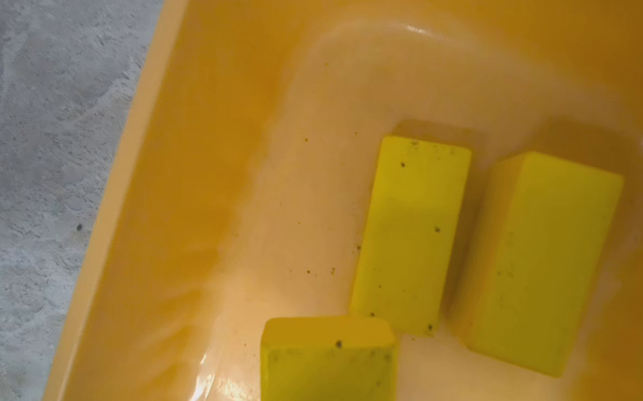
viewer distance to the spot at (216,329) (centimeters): 15
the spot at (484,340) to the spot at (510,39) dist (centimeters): 10
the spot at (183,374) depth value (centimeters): 15
